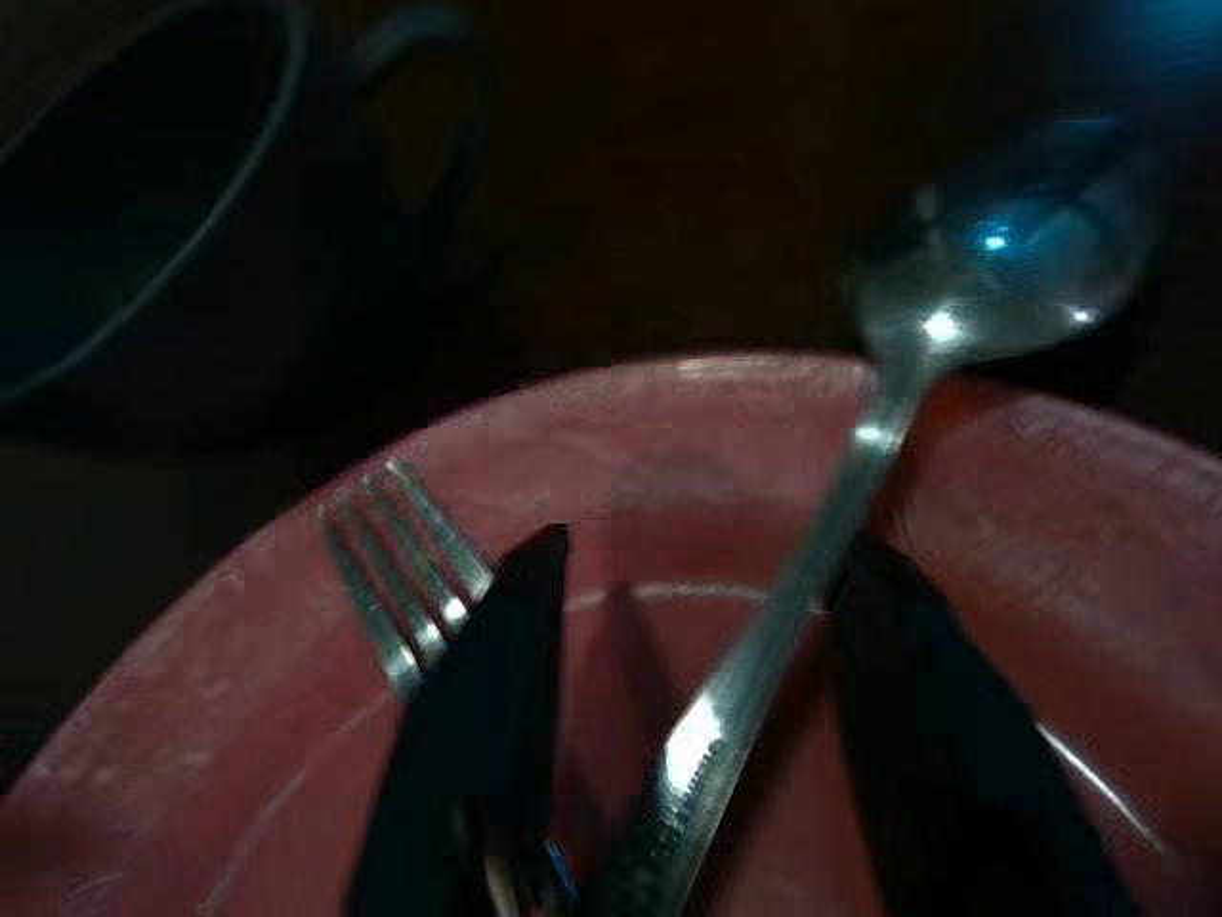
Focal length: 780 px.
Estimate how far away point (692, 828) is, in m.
0.088
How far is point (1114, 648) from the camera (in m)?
0.092
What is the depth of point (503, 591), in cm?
9.2
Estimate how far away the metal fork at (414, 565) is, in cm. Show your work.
Physical size ≈ 1.9 cm
Edges: (357, 608), (460, 533)
Apparent size = sqrt((460 - 357)^2 + (608 - 533)^2) = 127 px
Distance = focal length * physical size / apparent size = 780 * 1.9 / 127 = 11.7 cm
